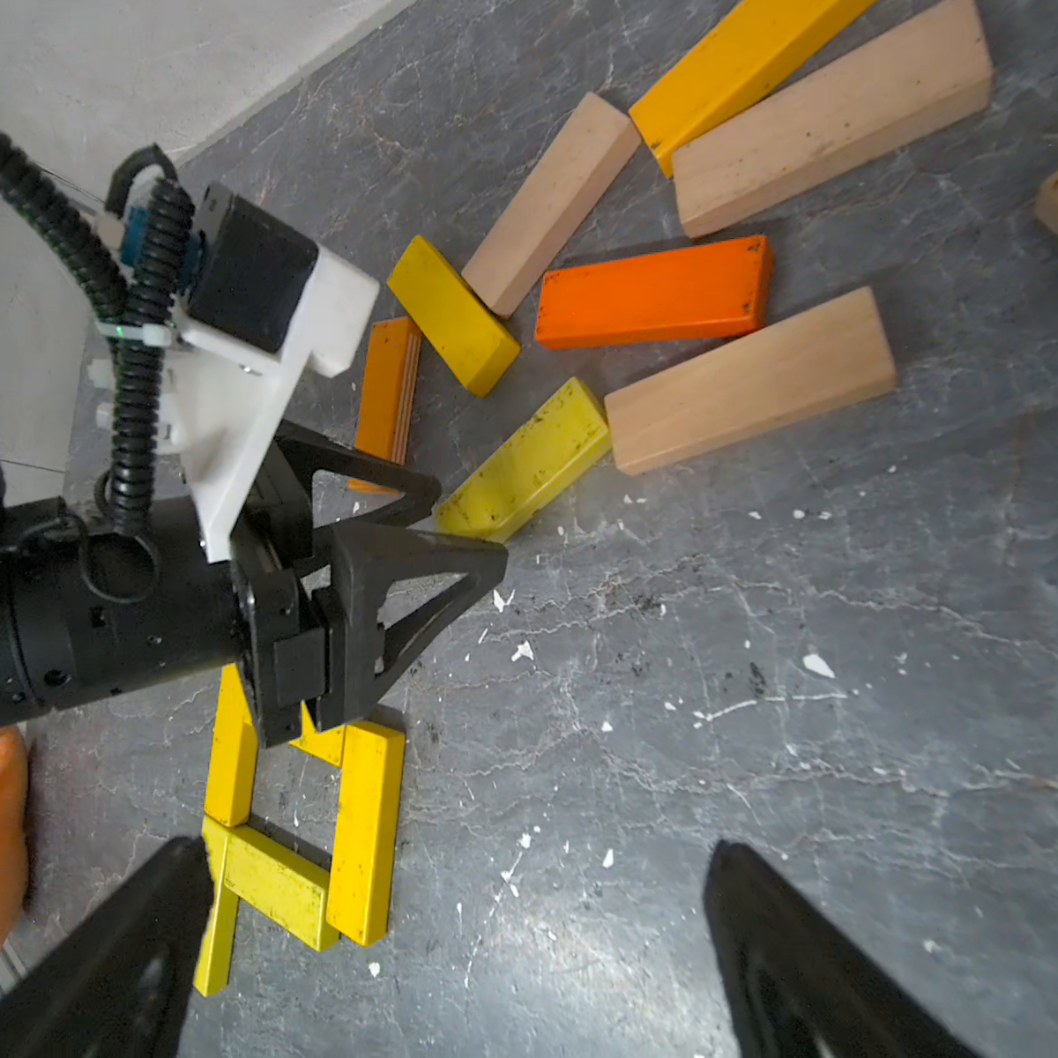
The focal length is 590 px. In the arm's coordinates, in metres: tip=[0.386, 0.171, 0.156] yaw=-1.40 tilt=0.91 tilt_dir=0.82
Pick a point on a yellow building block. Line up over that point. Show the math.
Yellow building block: pixel (552, 450)
Where the gripper would land: (720, 762)
Gap right in the image ≈ -0.053 m
Gap up in the image ≈ 0.112 m
Image right, in the arm's axes = (cos(yaw), sin(yaw)) = (cos(-1.40), sin(-1.40)) = (0.170, -0.985)
Image up, in the arm's axes = (-sin(yaw), cos(yaw)) = (0.985, 0.170)
Move = gap right × image right + gap up × image up = -0.053 × (0.170, -0.985) + 0.112 × (0.985, 0.170) = (0.101, 0.071) m
New position = tip + move = (0.386, 0.171) + (0.101, 0.071) = (0.487, 0.242) m
Length of the move = √(0.101² + 0.071²) = 0.123 m
Lined up before the move (within 0.02 m)? 0.123 ≥ 0.02, so no
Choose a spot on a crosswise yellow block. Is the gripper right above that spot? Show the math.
Crosswise yellow block: pixel (364, 846)
Where the gripper would land: (720, 762)
Gap right in the image ≈ -0.163 m
Gap up in the image ≈ -0.050 m
Image right, in the arm's axes = (cos(yaw), sin(yaw)) = (cos(-1.40), sin(-1.40)) = (0.170, -0.985)
Image up, in the arm's axes = (-sin(yaw), cos(yaw)) = (0.985, 0.170)
Move = gap right × image right + gap up × image up = -0.163 × (0.170, -0.985) + (-0.050) × (0.985, 0.170) = (-0.077, 0.152) m
New position = tip + move = (0.386, 0.171) + (-0.077, 0.152) = (0.309, 0.323) m
Length of the move = √((-0.077)² + 0.152²) = 0.170 m
Lined up (within 0.02 m)? 0.170 ≥ 0.02, so no
